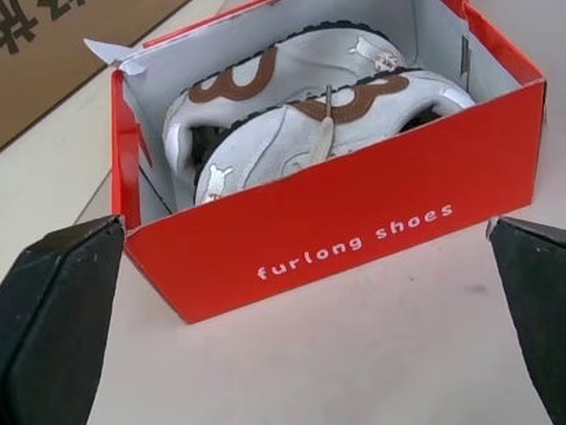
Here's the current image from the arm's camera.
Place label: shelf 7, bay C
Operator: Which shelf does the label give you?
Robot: The label says shelf 7.
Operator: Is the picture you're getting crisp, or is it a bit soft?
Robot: It's a bit soft, though the main objects are still easy to make out.
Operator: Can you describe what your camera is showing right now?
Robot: An open red box holding a pair of white and brown shoes sits on a pale surface between two dark gripper fingers, with some brown cardboard in the top left corner.
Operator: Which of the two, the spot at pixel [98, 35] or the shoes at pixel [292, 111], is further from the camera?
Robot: spot at pixel [98, 35]
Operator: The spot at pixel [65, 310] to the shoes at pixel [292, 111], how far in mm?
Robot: 212
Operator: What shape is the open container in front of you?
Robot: It's rectangular, with an open top.
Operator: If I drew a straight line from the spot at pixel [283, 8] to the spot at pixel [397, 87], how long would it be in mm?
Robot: 97
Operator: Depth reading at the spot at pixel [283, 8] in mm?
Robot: 317
